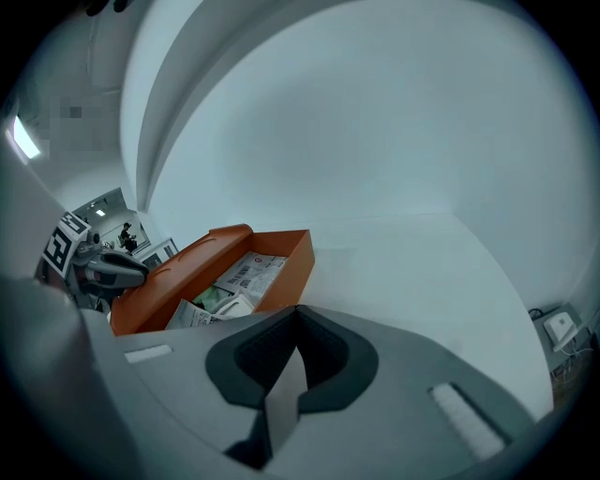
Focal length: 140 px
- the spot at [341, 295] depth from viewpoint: 0.166 m
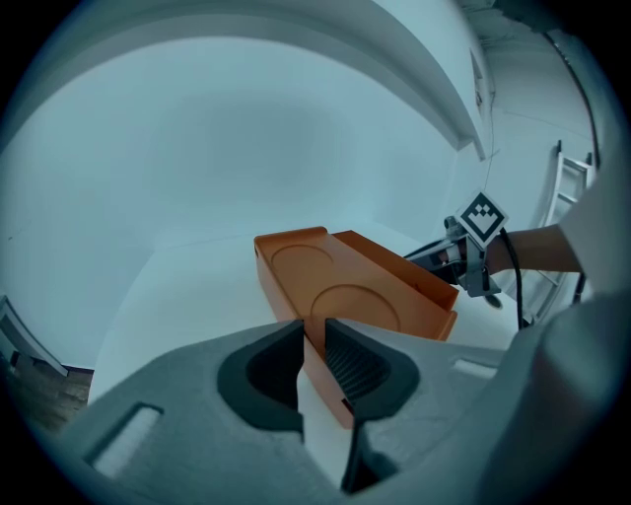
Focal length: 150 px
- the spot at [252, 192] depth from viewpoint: 0.366 m
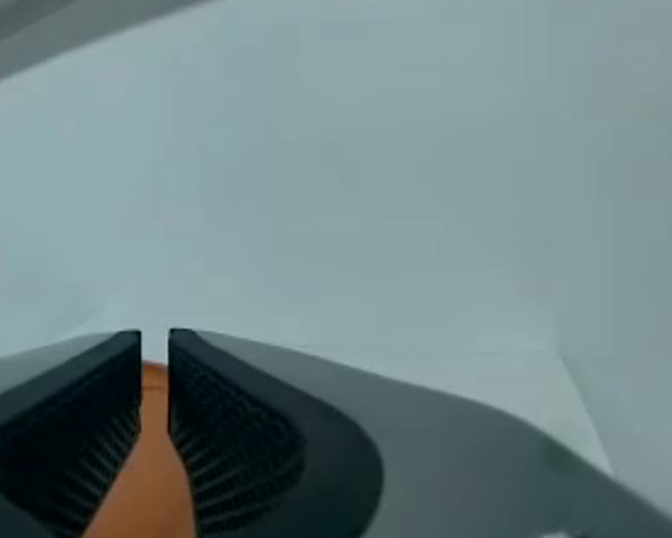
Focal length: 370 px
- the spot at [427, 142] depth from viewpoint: 0.477 m
